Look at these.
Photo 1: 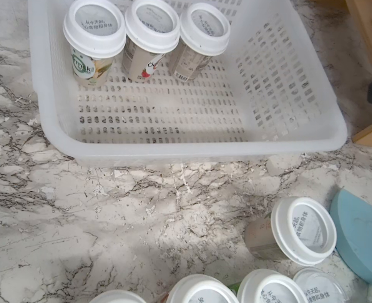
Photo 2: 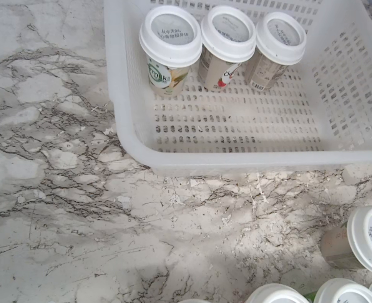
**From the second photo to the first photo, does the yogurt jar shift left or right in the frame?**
left

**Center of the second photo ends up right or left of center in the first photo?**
left

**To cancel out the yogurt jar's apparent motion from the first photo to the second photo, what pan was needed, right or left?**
right

